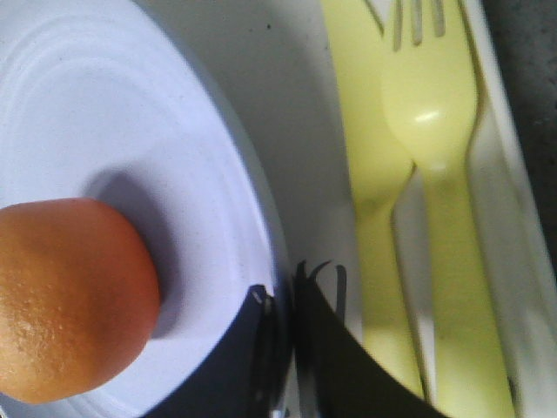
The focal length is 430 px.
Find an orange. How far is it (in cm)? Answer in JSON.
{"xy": [80, 287], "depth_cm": 13.2}
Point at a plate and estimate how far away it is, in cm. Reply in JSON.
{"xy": [110, 117], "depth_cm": 17.1}
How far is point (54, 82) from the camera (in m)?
0.185
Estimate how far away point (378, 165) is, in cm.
13.3
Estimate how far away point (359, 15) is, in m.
0.132
